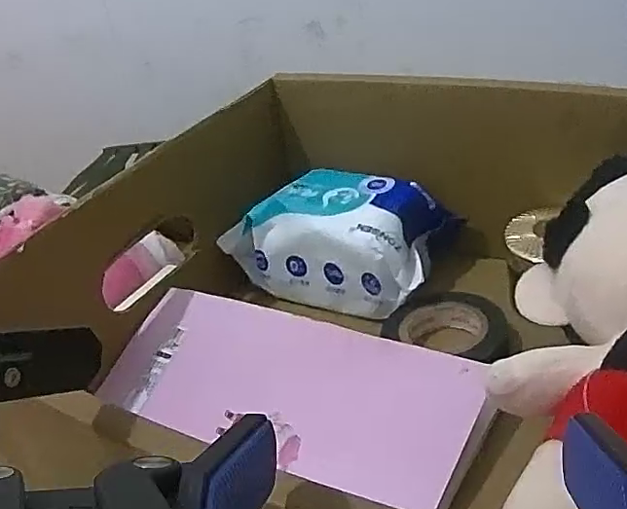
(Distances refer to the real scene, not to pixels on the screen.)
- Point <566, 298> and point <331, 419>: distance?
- Looks like 113 mm.
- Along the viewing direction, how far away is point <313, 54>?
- 1340 mm, roughly.
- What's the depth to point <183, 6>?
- Around 1394 mm.
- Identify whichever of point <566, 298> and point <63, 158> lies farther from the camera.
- Point <63, 158>, I'd say.
